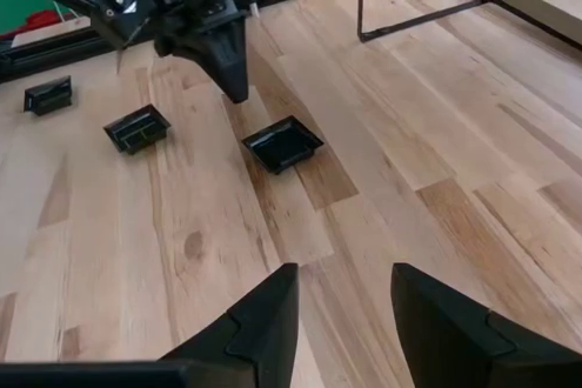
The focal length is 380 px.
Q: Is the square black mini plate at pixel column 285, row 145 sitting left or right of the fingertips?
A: Left
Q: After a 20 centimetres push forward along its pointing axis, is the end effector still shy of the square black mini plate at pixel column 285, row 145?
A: Yes
